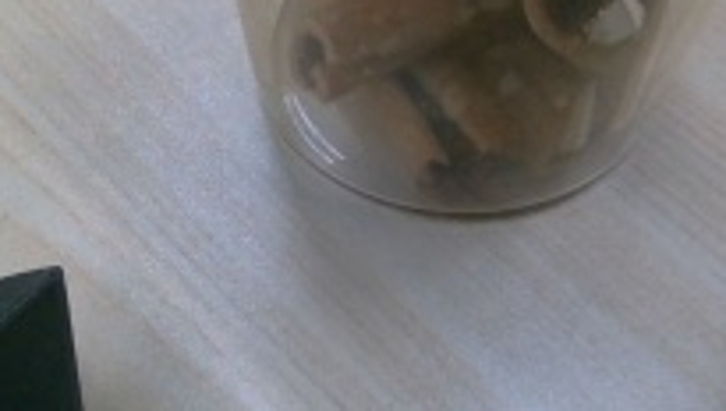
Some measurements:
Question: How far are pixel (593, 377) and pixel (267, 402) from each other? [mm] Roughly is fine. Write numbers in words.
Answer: forty-two millimetres

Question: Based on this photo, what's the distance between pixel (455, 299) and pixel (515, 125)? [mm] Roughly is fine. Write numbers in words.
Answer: twenty-four millimetres

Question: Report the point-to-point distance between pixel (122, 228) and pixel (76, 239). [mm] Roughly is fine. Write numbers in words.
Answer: six millimetres

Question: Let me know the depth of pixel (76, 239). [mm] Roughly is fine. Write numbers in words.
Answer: one hundred nine millimetres

